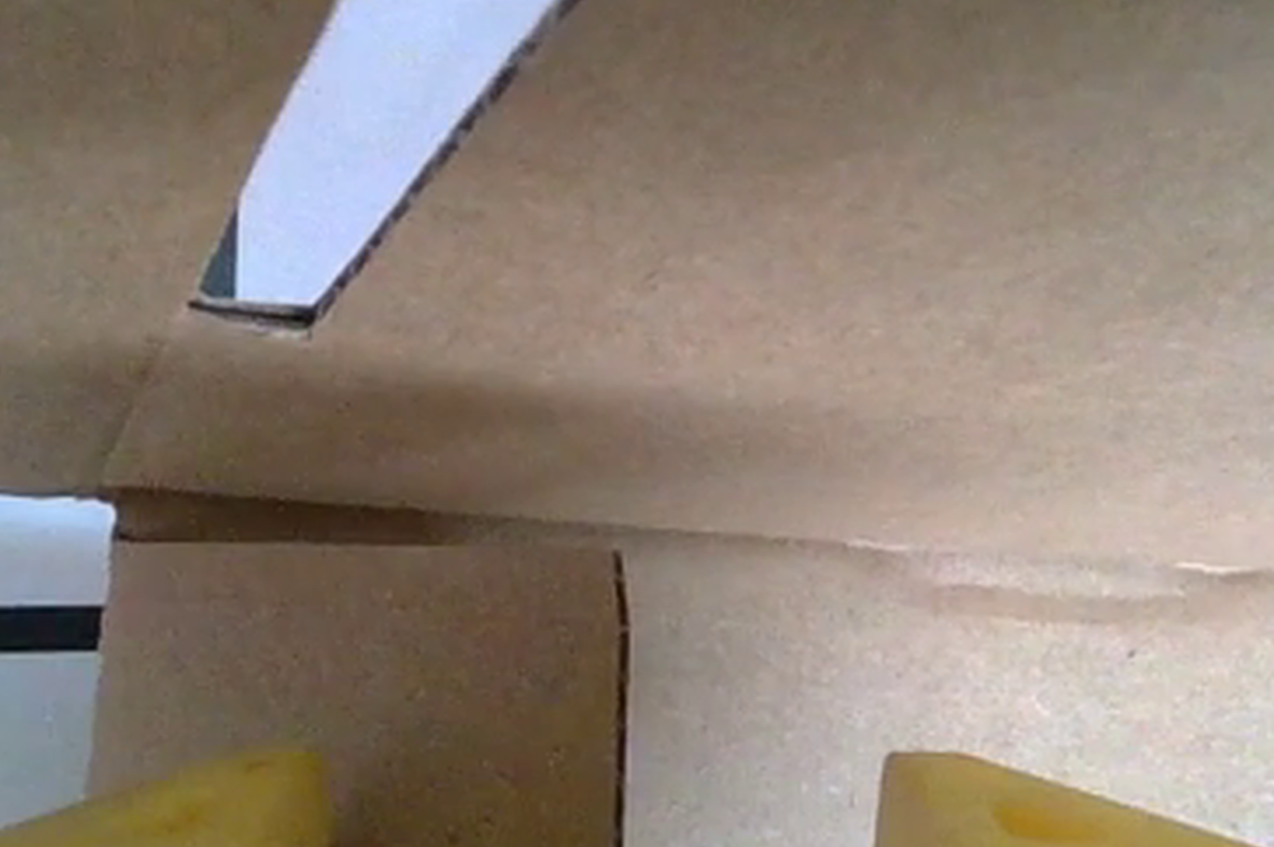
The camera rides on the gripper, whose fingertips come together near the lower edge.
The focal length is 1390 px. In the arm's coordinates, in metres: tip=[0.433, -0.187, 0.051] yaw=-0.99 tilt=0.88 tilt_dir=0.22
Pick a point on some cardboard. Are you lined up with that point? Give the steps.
Cardboard: pixel (453, 680)
Going straight down, the gripper lands at: (431, 813)
Error right in the picture ~ -0.008 m
Error up in the picture ~ 0.009 m
Picture right, in the arm's axes = (cos(yaw), sin(yaw)) = (cos(-0.99), sin(-0.99)) = (0.549, -0.836)
Picture up, in the arm's axes = (-sin(yaw), cos(yaw)) = (0.836, 0.549)
Move = error right * picture right + error up * picture up = -0.008 * (0.549, -0.836) + 0.009 * (0.836, 0.549) = (0.003, 0.012) m
Target = tip + move = (0.433, -0.187) + (0.003, 0.012) = (0.436, -0.175) m
Length of the move = sqrt(0.003**2 + 0.012**2) = 0.012 m
Lined up (within 0.02 m)? 0.012 < 0.02, so yes
